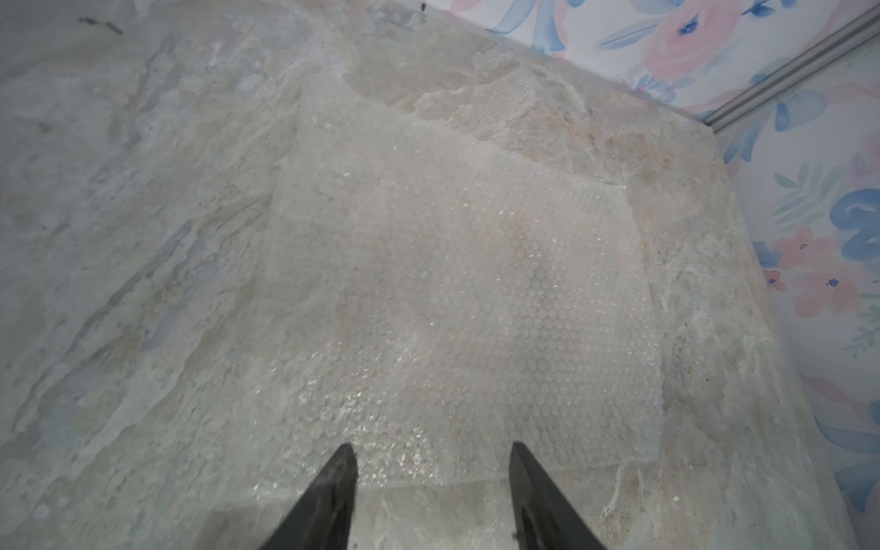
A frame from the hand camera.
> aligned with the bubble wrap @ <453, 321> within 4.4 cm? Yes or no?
no
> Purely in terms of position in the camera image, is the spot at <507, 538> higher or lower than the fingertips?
lower
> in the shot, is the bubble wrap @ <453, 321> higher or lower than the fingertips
higher
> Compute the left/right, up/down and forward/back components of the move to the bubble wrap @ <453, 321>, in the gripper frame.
1.8 cm to the right, 6.4 cm down, 16.1 cm forward
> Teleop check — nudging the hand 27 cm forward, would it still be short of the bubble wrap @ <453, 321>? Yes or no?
no
